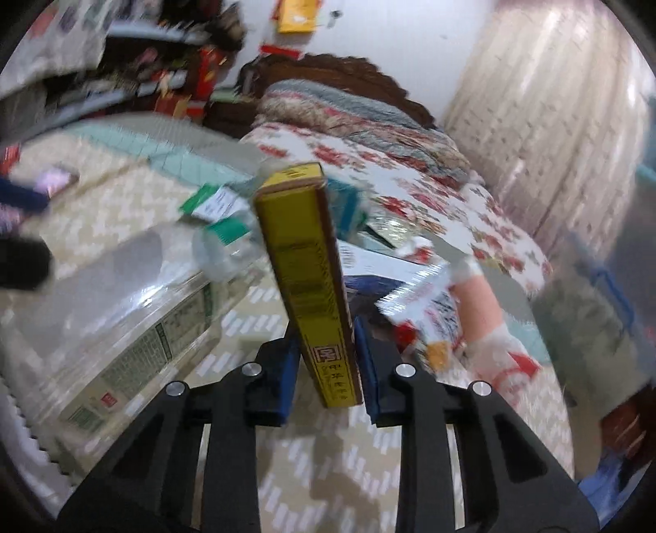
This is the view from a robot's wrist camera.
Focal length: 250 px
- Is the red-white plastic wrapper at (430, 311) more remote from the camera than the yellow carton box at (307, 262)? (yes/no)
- Yes
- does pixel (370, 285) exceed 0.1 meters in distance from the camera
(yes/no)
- Yes
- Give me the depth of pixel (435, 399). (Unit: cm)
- 6.1 centimeters
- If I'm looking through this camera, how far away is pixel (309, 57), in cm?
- 162.4 centimeters
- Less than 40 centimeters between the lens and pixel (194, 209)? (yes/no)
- Yes
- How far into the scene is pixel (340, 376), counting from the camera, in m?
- 0.108 meters
